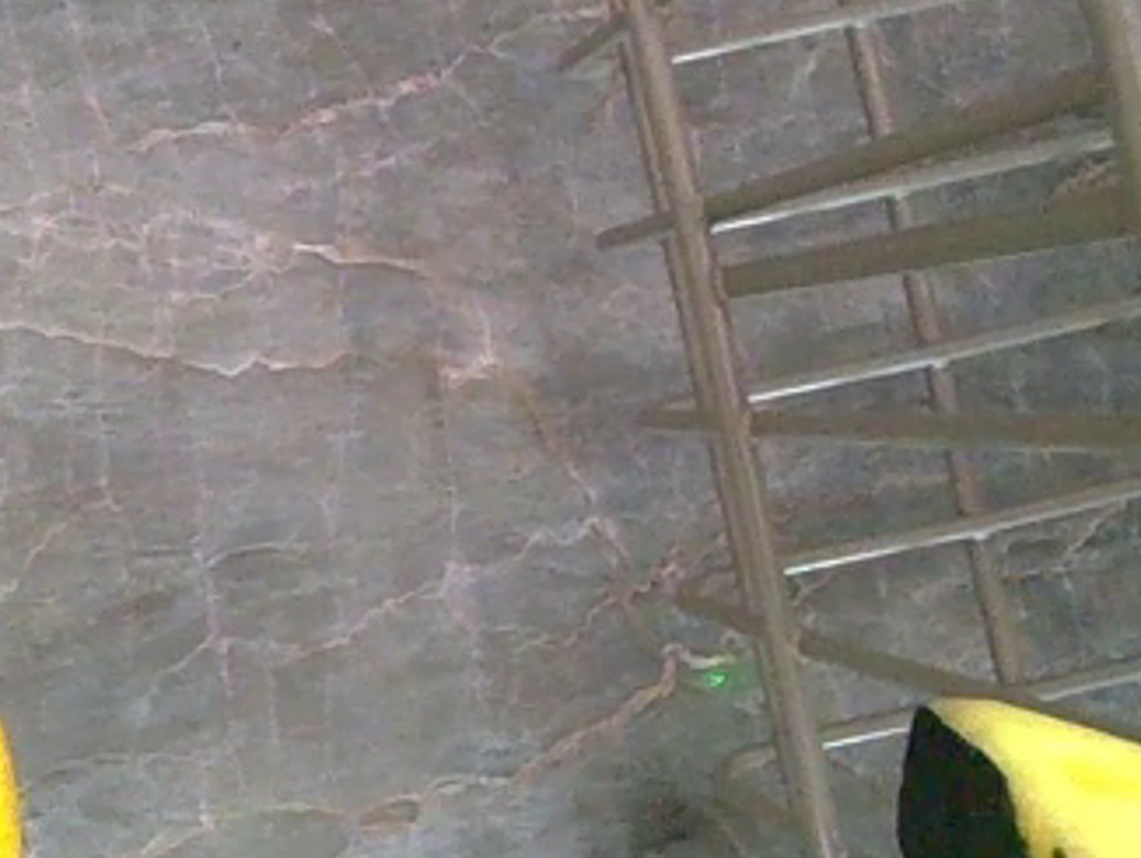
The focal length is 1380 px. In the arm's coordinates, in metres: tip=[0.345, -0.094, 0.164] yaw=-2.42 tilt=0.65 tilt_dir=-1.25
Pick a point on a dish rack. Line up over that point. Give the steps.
Dish rack: pixel (1111, 57)
Spot straight below the gripper: (213, 589)
Gap right in the picture ≈ 0.053 m
Gap up in the picture ≈ 0.052 m
Picture right, in the arm's axes = (cos(yaw), sin(yaw)) = (cos(-2.42), sin(-2.42)) = (-0.751, -0.661)
Picture up, in the arm's axes = (-sin(yaw), cos(yaw)) = (0.661, -0.751)
Move = gap right × picture right + gap up × picture up = 0.053 × (-0.751, -0.661) + 0.052 × (0.661, -0.751) = (-0.005, -0.074) m
New position = tip + move = (0.345, -0.094) + (-0.005, -0.074) = (0.340, -0.168) m
Length of the move = √((-0.005)² + (-0.074)²) = 0.074 m
Already lined up (within 0.02 m)? 0.074 ≥ 0.02, so no
